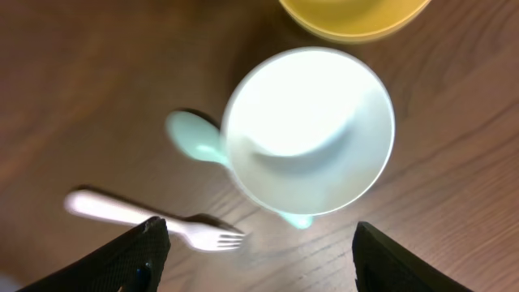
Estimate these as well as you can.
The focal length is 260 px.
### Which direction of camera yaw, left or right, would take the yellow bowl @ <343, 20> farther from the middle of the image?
Left.

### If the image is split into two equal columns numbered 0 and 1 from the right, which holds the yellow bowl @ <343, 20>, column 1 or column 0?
Column 0.

